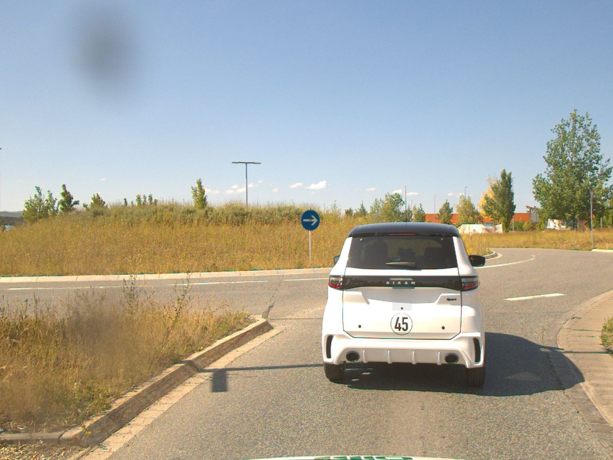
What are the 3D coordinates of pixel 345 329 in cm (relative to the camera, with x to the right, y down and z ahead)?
(34, 84, 546)

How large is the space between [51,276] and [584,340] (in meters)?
13.0

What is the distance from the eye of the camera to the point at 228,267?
55.3ft

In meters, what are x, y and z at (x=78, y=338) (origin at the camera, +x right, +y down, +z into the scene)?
(-2.44, 1.11, 6.73)

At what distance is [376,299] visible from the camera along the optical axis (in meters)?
5.48

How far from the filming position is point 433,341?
531 cm

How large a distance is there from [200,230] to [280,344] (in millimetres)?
14541

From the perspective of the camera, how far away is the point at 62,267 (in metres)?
16.3

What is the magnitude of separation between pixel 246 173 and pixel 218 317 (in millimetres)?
46566

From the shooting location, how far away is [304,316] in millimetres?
9535

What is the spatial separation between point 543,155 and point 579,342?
52780mm

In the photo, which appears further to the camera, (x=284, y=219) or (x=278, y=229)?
(x=284, y=219)

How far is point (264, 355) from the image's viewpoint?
6980 mm

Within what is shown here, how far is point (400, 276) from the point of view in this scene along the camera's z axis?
5420 mm

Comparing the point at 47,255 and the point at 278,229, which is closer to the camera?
the point at 47,255

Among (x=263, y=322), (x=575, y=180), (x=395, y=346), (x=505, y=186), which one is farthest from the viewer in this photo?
(x=505, y=186)

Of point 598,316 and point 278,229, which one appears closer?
point 598,316

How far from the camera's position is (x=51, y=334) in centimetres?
601

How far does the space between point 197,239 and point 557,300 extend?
1210 cm

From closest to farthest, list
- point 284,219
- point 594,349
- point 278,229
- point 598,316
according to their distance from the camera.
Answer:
point 594,349 → point 598,316 → point 278,229 → point 284,219

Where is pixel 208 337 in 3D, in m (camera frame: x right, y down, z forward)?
(-1.14, 1.20, 7.30)

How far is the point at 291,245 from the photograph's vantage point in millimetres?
19851

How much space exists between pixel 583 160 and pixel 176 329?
54006 mm
